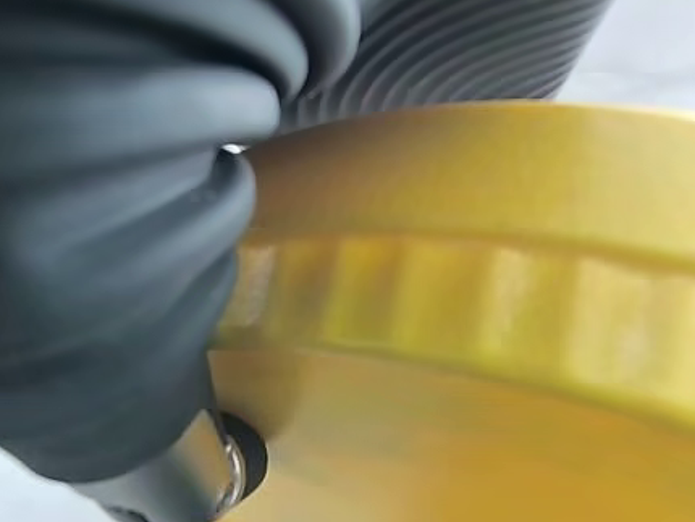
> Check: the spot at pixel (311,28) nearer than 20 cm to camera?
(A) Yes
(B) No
(A)
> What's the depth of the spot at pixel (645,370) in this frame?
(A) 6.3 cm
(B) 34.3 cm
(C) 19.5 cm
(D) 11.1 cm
(A)
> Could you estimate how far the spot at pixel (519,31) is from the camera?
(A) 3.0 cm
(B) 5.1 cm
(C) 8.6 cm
(C)
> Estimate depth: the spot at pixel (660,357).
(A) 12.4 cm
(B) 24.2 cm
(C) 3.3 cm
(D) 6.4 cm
(D)
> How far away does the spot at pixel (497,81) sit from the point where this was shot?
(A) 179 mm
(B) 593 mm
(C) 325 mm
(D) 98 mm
(D)
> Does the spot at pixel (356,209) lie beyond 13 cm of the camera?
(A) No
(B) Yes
(A)
